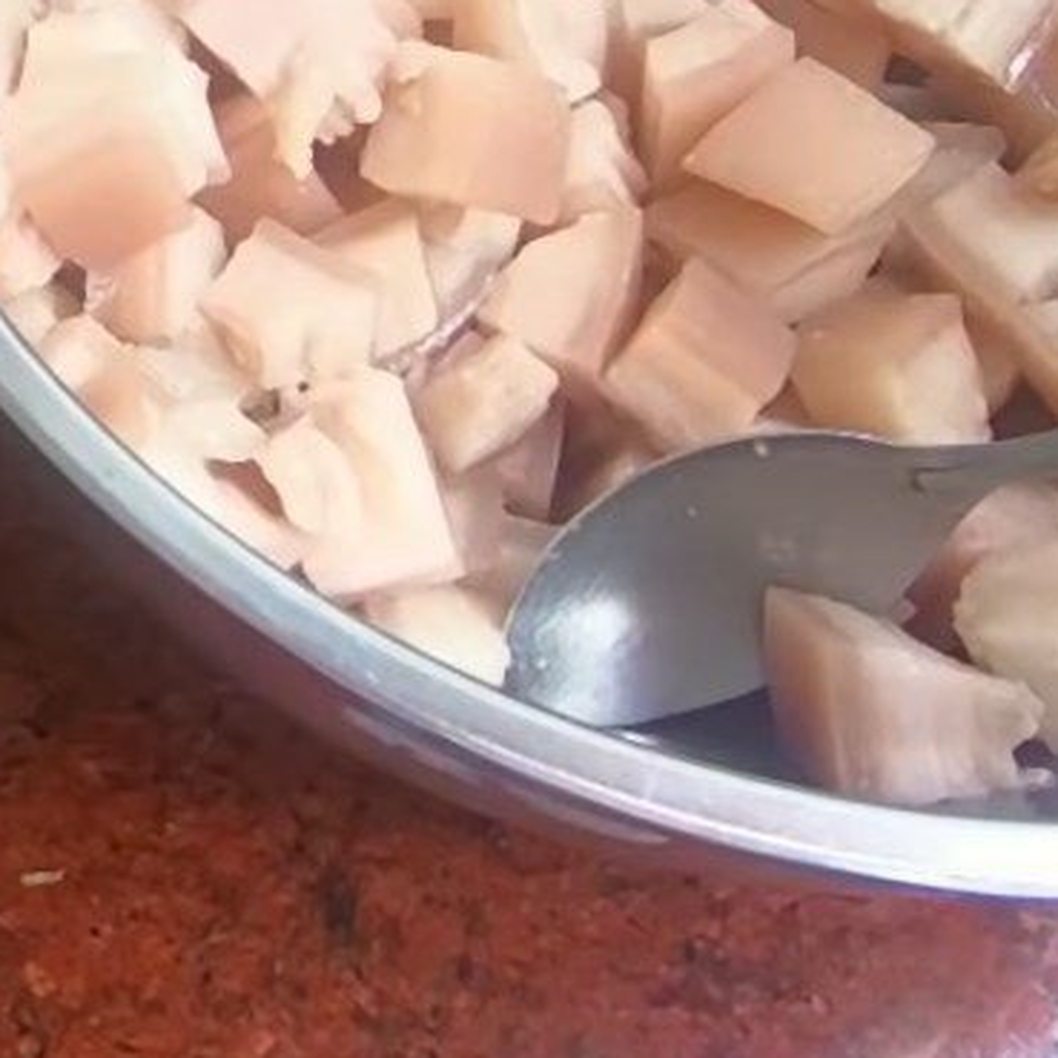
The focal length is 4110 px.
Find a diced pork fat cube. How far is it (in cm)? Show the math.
Position in the image: (887, 709)
Edges: (764, 646), (1039, 781)
Apparent size = √((1039 - 764)² + (781 - 646)²) = 306 px
Real size ≈ 3.8 cm
Depth = focal length × real size / apparent size = 4110 × 3.8 / 306 = 51.0 cm
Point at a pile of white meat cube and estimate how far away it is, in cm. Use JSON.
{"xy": [646, 179], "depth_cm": 57.6}
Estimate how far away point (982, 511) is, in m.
0.546
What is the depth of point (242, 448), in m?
0.512
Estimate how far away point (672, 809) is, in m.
0.437
